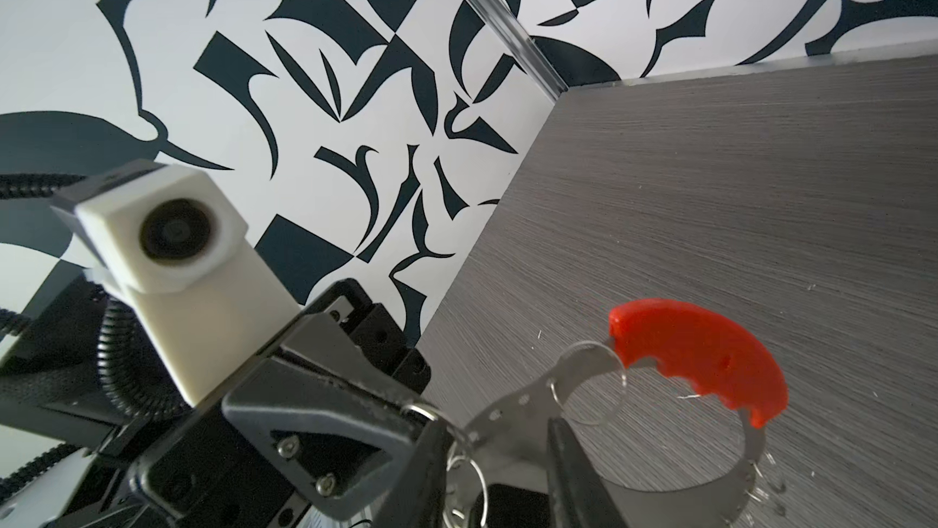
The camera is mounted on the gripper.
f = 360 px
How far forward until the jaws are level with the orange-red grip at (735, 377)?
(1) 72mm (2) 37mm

2

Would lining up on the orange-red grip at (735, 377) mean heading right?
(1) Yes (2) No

1

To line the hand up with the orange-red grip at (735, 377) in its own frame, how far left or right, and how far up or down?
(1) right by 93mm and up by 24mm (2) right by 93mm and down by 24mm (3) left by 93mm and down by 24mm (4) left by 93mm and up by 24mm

2

